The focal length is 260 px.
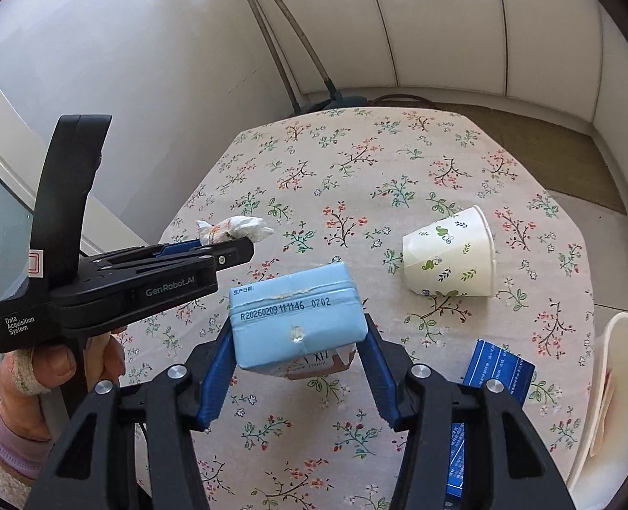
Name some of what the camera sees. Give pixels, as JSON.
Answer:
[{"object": "white plastic chair", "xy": [620, 384]}]

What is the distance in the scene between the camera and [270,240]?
0.312m

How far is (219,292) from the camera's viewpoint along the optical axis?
29.4cm

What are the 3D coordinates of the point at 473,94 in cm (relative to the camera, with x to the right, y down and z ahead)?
(57.1, -56.2, 66.9)

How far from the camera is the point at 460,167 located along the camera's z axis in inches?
11.04

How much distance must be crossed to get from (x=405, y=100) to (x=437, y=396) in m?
1.020

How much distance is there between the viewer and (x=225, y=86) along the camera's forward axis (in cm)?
59.6

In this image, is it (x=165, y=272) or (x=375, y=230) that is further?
(x=375, y=230)

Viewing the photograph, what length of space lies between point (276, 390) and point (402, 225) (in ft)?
0.679

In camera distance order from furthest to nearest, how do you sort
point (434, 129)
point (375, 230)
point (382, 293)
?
point (434, 129) → point (375, 230) → point (382, 293)

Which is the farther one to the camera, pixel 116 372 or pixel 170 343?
pixel 170 343

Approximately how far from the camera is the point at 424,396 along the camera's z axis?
6.5 centimetres

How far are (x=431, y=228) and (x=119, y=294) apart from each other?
0.231 m

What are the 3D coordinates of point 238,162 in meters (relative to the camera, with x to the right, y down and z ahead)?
(-0.132, -0.165, 0.432)

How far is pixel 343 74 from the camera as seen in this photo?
0.790 meters

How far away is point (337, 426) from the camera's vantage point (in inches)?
7.23

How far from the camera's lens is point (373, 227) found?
27.7cm

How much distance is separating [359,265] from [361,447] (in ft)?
0.562
